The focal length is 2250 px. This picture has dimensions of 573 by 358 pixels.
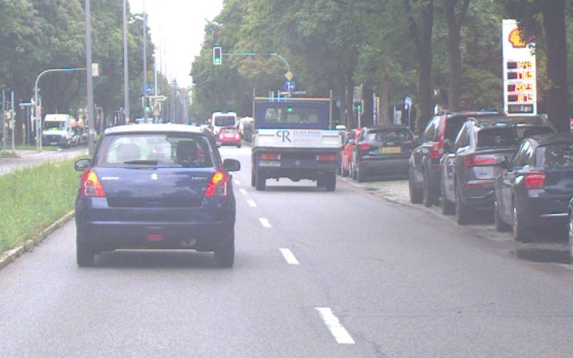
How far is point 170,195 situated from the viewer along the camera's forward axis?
2255cm

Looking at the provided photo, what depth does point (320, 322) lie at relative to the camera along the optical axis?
17332mm

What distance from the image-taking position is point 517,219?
108 feet

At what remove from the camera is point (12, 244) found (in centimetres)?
2333

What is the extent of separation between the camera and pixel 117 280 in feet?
72.0

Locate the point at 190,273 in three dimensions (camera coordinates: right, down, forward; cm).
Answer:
(-97, 95, 2270)

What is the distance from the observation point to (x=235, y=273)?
74.5 ft

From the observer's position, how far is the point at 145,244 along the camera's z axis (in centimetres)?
2254

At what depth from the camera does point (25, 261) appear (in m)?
23.8

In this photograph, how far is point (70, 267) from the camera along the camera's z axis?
23.5 metres
